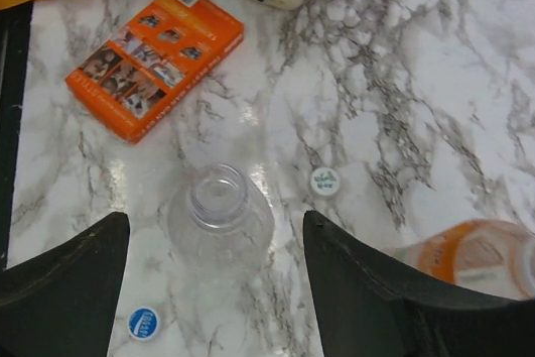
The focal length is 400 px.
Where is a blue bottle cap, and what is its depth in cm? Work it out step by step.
Pixel: (143, 321)
Edges: (143, 307), (143, 340)
Apparent size = 340 - 307 = 33 px
True size ≈ 2.7 cm
Depth = focal length * true size / apparent size = 400 * 2.7 / 33 = 32.7 cm
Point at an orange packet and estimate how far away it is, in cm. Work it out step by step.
Pixel: (132, 81)
Edges: (95, 116), (212, 3)
Apparent size = sqrt((212 - 95)^2 + (116 - 3)^2) = 163 px
True size ≈ 17.9 cm
Depth = focal length * true size / apparent size = 400 * 17.9 / 163 = 43.9 cm
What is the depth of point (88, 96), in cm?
40.4
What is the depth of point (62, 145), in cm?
41.3
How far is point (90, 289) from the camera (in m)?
0.11
